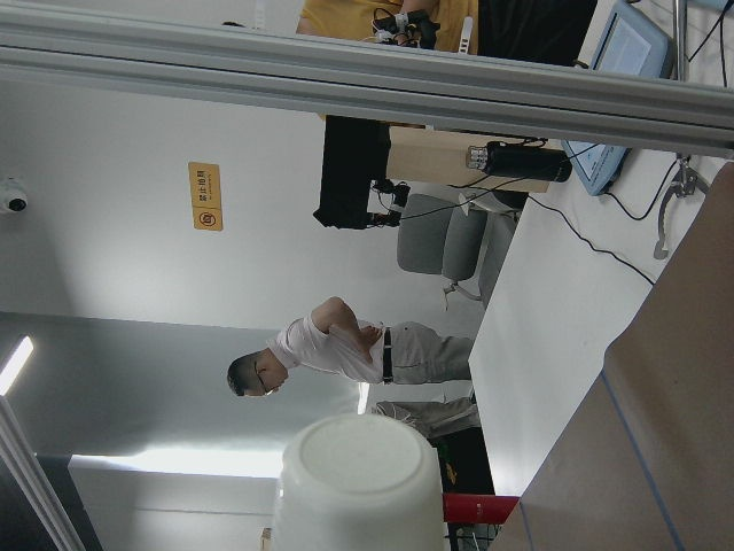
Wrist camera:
Input: How far is the spot at (704,278) to the spot at (268,38) (mm)? A rough figure will do. Digits only.
Output: 524
Input: Which is closer to the camera if you compare the spot at (703,362) and the spot at (501,510)?
Output: spot at (703,362)
Input: What is the distance between the camera and the spot at (549,387) (mm)? A rough figure will do. Digits only.
Output: 1188
Input: In this picture, how far from the camera is the spot at (549,266) (mm)? A rough figure will do. Digits only.
Output: 1235
Input: Estimate depth: the spot at (656,497). In mm, please. A rough figure will do. Digits only.
Output: 645
